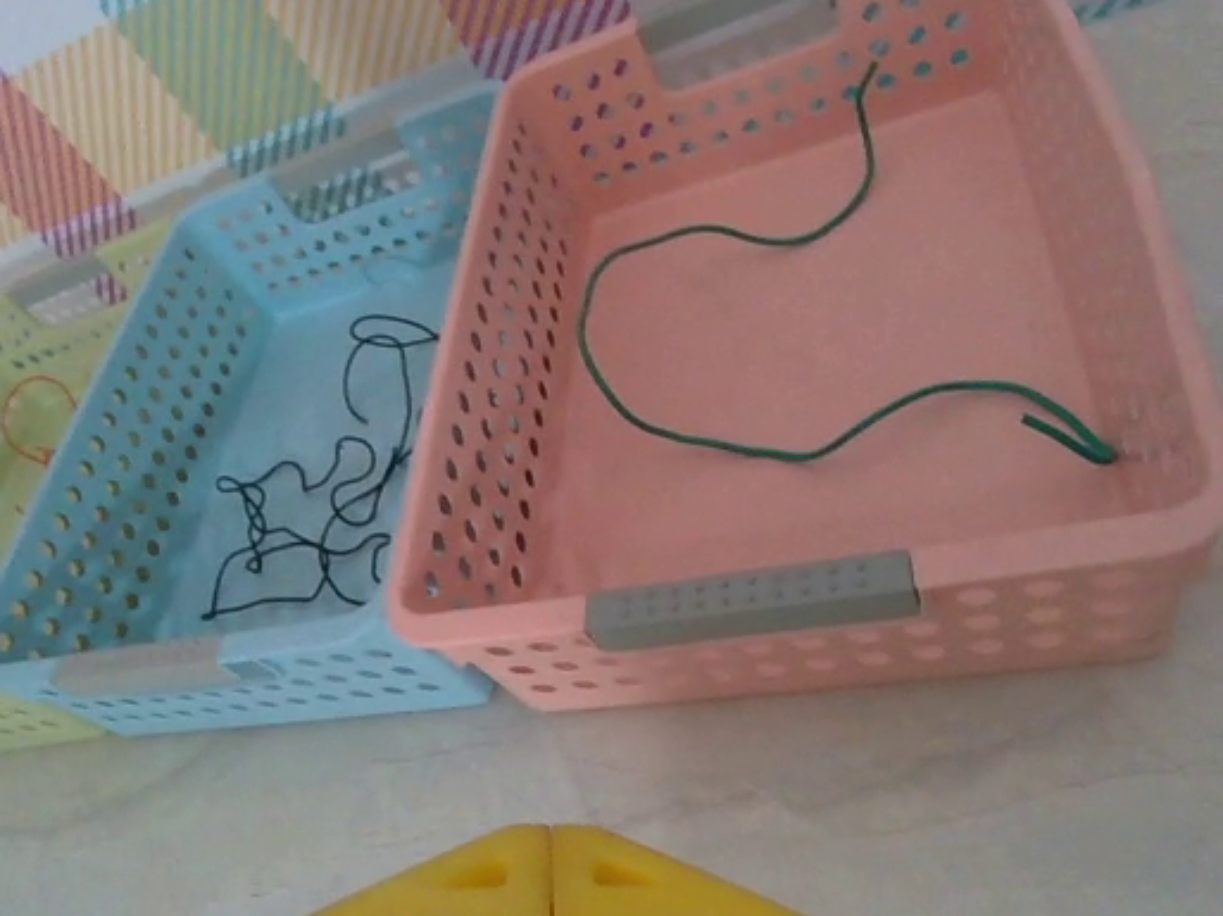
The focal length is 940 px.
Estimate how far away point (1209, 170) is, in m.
0.328
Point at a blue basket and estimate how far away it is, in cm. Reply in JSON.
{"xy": [222, 377], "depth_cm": 51.8}
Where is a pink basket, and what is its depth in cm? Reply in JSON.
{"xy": [598, 562], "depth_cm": 34.9}
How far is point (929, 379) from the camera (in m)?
0.328
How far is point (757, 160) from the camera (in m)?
0.432
